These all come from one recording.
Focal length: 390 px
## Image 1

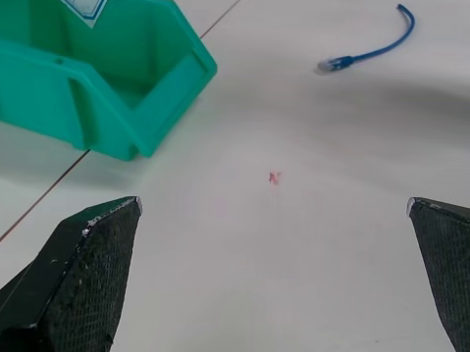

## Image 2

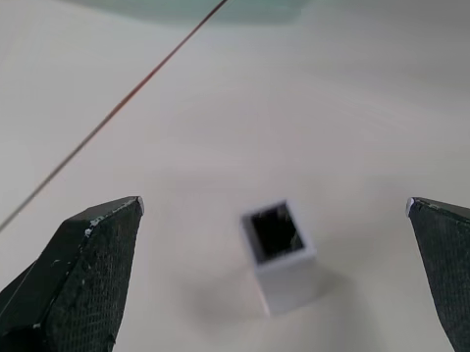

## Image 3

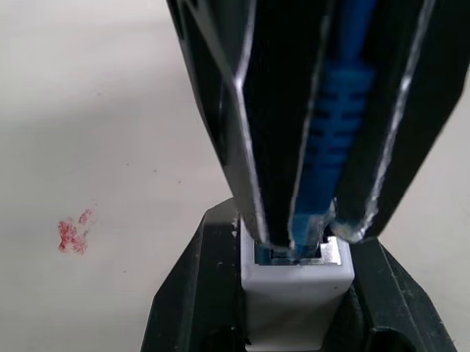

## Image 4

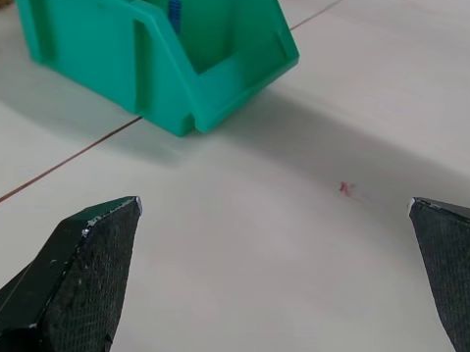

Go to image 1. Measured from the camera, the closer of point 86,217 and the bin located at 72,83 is point 86,217.
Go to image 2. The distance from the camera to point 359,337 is 111 millimetres.
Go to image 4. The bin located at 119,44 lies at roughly 215 millimetres from the camera.
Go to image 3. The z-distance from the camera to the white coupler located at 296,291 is 66 millimetres.
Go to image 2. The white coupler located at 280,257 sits 108 millimetres from the camera.
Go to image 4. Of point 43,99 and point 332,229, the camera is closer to point 332,229.
